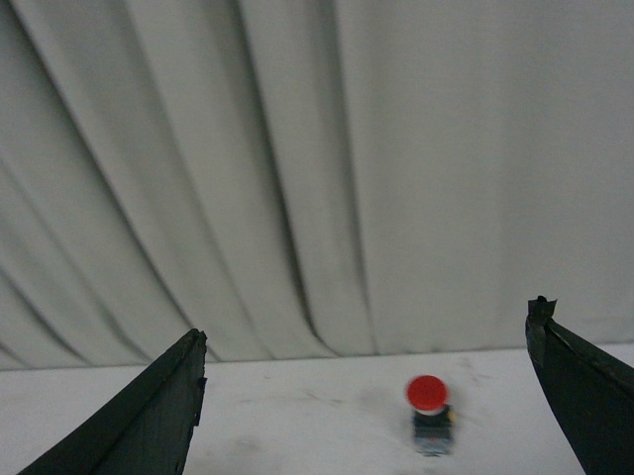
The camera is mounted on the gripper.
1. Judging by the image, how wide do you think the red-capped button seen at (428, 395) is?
~3.6 centimetres
